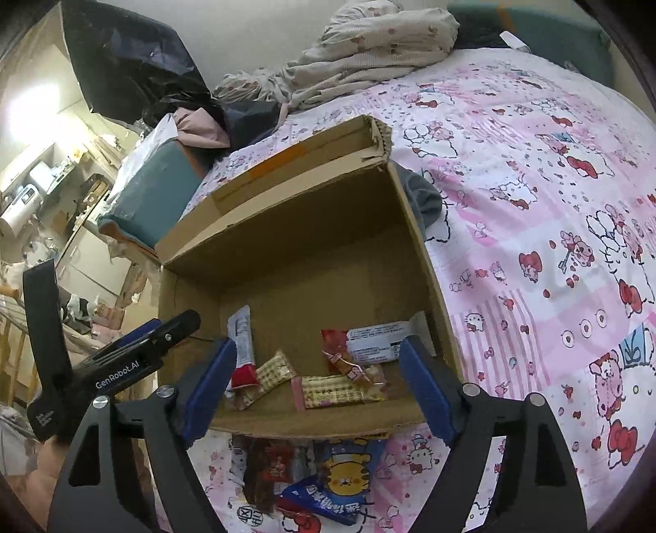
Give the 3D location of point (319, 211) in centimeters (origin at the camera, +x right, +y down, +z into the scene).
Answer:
(0.2, -5.6, 22.7)

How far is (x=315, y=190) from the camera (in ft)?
0.661

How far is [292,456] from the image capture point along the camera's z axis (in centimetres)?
20.1

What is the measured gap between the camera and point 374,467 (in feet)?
0.543

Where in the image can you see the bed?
[533,185]

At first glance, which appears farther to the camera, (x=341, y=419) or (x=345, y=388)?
(x=345, y=388)

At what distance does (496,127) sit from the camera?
0.987ft

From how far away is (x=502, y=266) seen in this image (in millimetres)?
205

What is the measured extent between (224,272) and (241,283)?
0.126 ft

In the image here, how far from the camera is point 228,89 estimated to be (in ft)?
2.720

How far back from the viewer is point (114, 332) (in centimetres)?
158.1

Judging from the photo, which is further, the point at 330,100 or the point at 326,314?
the point at 330,100

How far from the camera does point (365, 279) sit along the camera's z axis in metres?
0.265

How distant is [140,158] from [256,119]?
489mm

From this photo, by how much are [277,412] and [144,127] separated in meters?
1.276

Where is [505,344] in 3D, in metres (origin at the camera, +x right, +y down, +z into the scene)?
(0.167, 0.064, 0.173)

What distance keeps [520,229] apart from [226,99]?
1.118m

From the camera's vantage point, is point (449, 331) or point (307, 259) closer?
point (449, 331)
